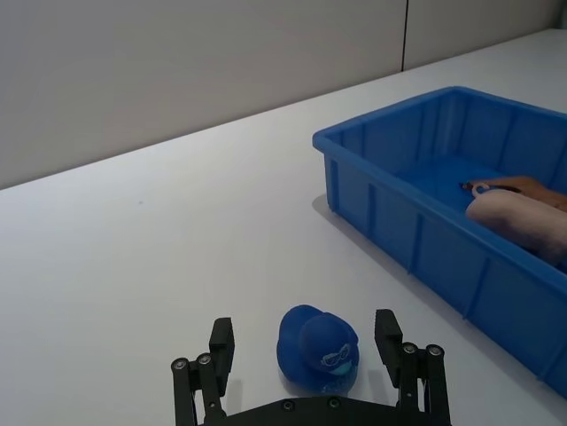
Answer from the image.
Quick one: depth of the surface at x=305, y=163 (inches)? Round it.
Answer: 15
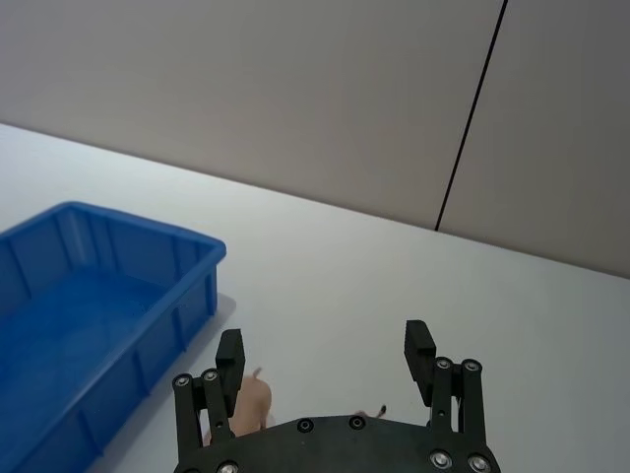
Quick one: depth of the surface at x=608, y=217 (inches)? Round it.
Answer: 18
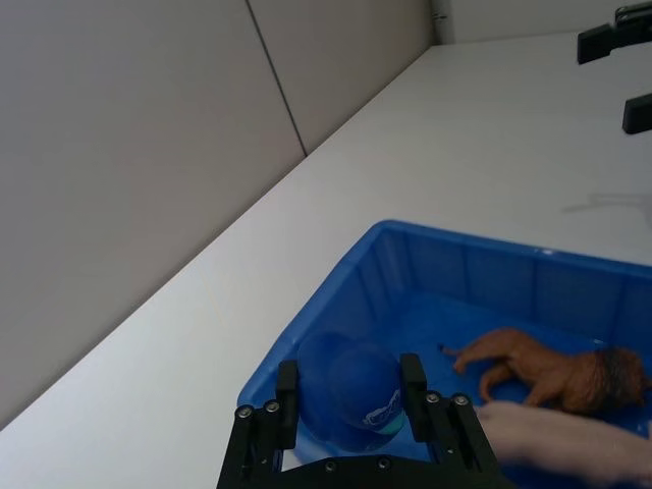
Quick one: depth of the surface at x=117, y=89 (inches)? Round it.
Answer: 15
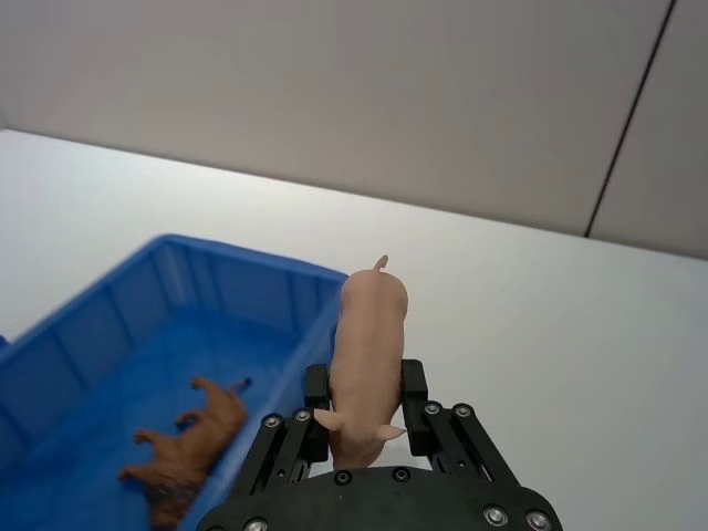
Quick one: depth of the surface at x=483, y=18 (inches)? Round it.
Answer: 16
